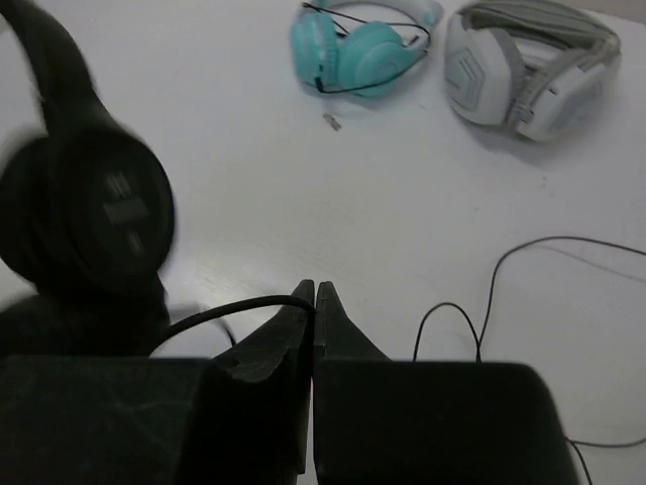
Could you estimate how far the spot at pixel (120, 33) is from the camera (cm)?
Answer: 58.0 centimeters
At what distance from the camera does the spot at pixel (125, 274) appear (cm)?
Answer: 17.1 centimeters
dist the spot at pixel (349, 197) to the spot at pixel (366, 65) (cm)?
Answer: 15.1 centimeters
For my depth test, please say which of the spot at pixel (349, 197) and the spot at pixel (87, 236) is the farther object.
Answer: The spot at pixel (349, 197)
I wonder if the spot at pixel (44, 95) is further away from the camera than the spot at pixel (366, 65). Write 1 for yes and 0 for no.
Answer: 0
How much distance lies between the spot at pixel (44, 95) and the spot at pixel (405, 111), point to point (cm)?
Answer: 40.9 centimeters
